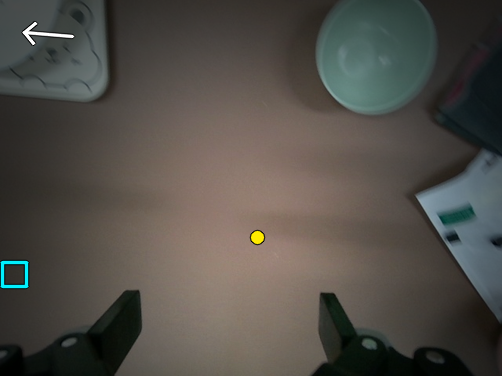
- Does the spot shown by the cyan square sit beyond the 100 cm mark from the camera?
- Nope
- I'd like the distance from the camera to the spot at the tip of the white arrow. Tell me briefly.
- 36 cm from the camera.
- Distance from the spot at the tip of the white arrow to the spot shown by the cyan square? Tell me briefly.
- That's roughly 35 cm.
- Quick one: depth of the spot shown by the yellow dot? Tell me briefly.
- 44 cm from the camera.
